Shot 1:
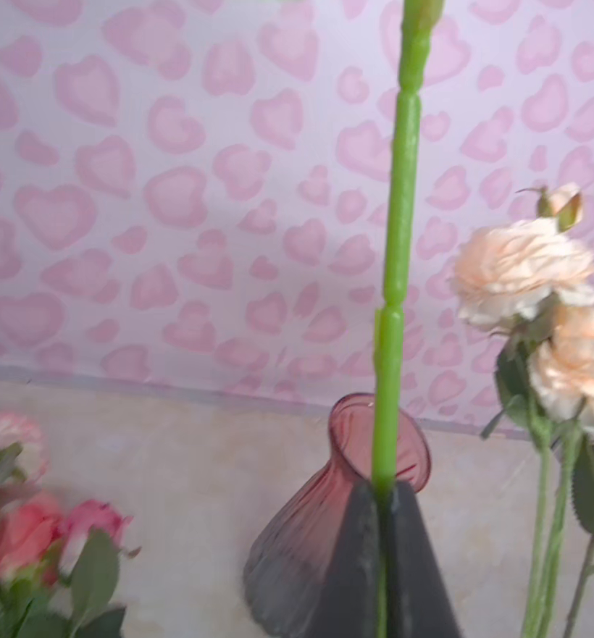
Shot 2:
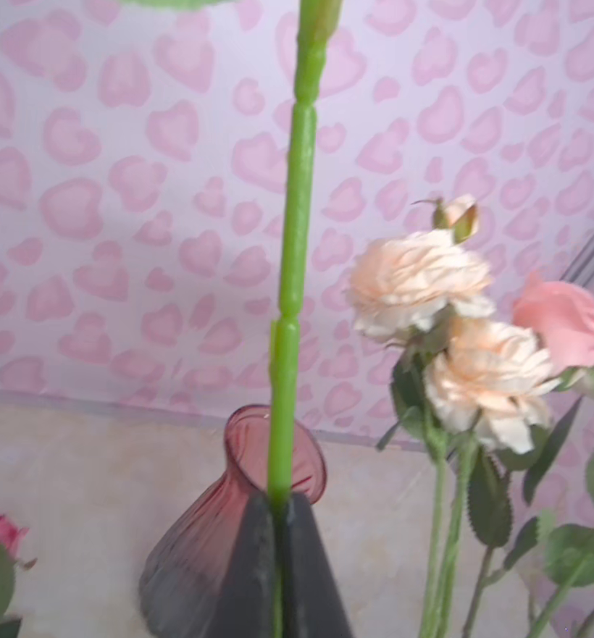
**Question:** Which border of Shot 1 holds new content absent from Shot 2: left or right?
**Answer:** left

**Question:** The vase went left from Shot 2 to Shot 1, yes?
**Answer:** no

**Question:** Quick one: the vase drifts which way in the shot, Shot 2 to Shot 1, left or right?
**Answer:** right

